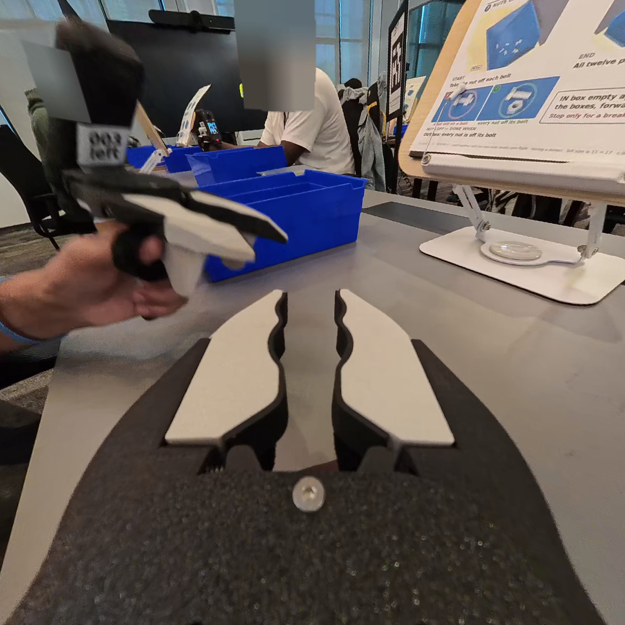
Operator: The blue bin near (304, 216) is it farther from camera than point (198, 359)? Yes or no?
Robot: yes
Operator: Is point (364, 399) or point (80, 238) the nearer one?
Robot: point (364, 399)
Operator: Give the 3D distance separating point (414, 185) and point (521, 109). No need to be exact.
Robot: 304 cm
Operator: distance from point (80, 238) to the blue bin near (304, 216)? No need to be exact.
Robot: 27 cm
